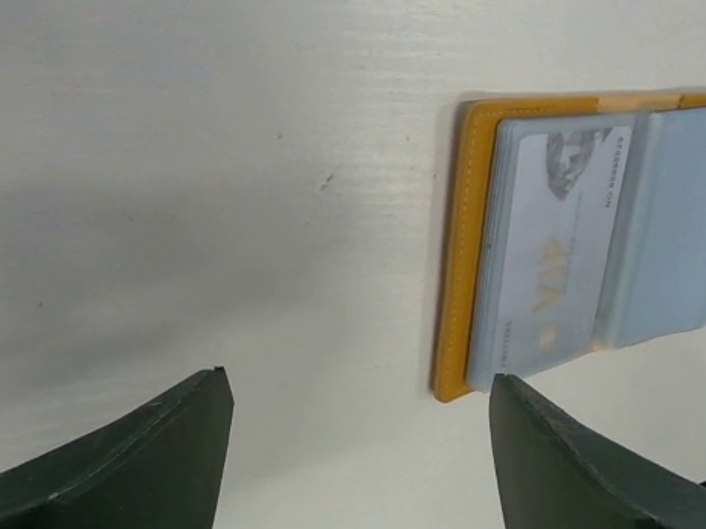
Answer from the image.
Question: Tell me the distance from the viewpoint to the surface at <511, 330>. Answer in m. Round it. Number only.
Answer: 0.23

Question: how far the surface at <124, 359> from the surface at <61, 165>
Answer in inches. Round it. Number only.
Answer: 2

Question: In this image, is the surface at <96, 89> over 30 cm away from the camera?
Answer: nope

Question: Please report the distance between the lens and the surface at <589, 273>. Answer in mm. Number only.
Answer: 239

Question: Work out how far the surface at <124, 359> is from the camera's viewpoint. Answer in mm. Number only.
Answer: 174

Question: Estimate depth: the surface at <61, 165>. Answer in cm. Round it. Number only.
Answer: 15

